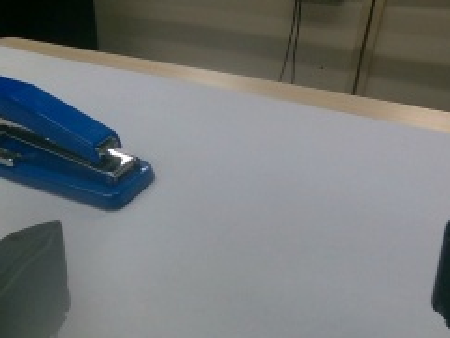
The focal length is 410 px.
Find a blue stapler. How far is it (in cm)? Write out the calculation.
Location: (51, 150)
Edge pixels: (44, 190), (71, 106)
Size in pixels = sqrt((71 - 44)**2 + (190 - 106)**2) = 88 px
Physical size ~ 5.8 cm
Depth = focal length * physical size / size in pixels = 410 * 5.8 / 88 = 27.0 cm
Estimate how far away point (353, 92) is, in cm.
144.2
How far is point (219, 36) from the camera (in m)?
1.48
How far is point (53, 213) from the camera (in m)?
0.25
